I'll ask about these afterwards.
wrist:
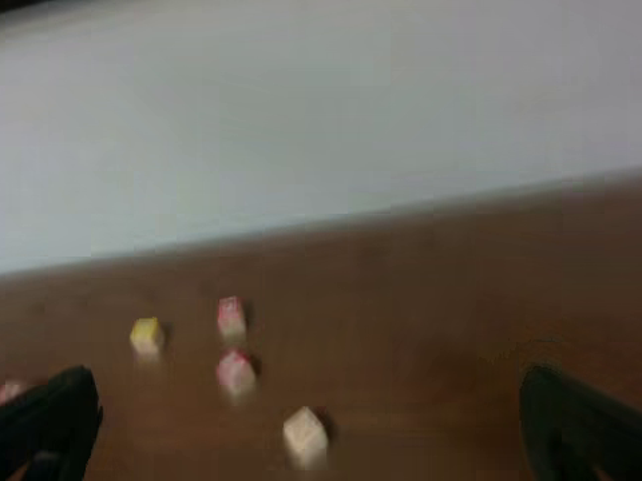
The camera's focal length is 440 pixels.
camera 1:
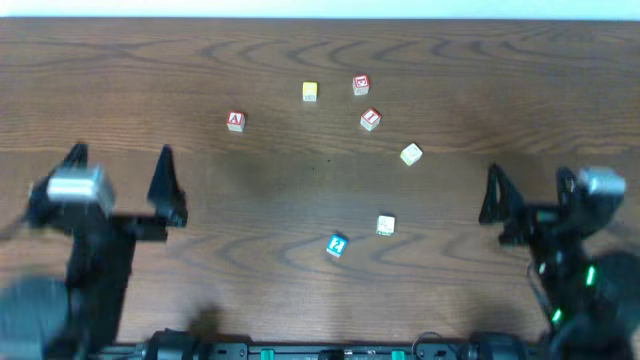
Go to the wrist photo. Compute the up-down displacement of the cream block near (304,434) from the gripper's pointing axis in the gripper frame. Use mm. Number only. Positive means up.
-267
